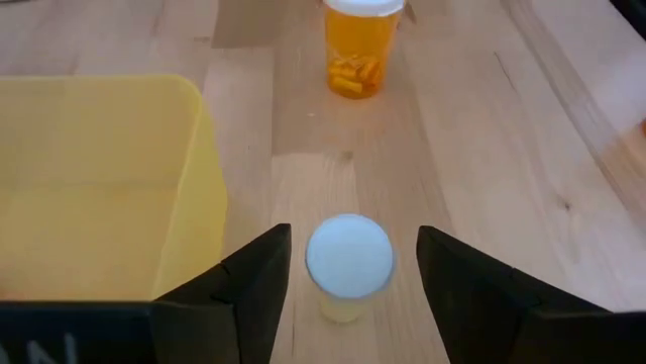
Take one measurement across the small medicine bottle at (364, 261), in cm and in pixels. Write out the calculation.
True span ≈ 2.6 cm
Edge pixels: (313, 279), (393, 252)
Apparent span = √((393 - 313)² + (279 - 252)²) = 84 px
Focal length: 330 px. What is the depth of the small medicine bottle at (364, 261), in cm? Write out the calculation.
Depth = focal length · true span / apparent span = 330 · 2.6 / 84 = 10.2 cm
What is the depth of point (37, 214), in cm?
17.0
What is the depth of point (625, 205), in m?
0.175
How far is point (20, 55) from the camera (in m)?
0.239
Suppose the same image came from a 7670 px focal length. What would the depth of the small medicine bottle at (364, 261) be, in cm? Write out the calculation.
Depth = focal length · true span / apparent span = 7670 · 2.6 / 84 = 237.4 cm
